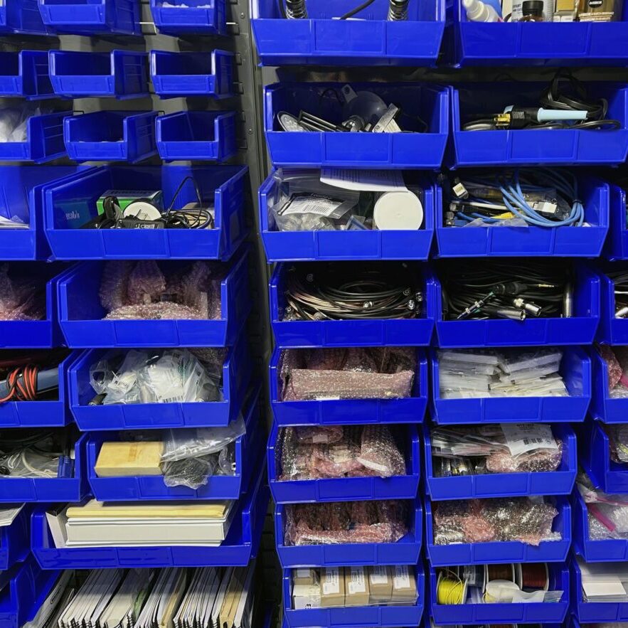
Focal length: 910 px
the bubble wrap at 493,520 depth estimate	1.8 m.
the cardboard box at 355,586 distance from lens	1.8 m.
lens-to-point 229,43 distance	1.8 m.
depth of point 38,68	1.6 m.
camera depth of the blue plastic bin at 167,554	1.7 m.
depth reading for point 592,328	1.6 m.
